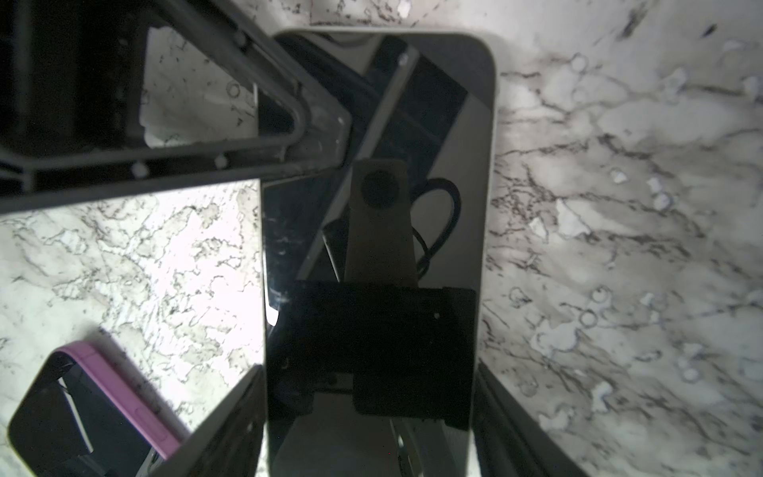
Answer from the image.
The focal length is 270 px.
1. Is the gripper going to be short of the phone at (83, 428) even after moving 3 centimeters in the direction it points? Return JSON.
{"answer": false}
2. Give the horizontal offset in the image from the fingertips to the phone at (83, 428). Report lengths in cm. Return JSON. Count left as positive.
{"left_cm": 13.2}
